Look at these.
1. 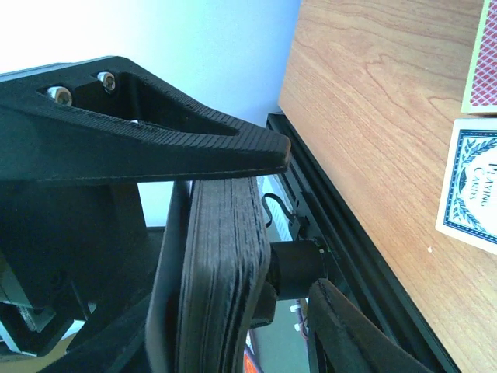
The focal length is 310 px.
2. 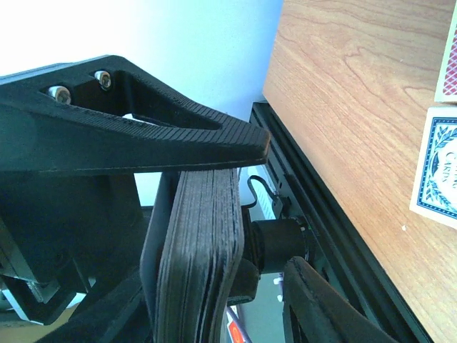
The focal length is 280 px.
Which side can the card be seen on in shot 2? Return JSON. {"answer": "right"}
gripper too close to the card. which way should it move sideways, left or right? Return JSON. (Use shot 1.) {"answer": "left"}
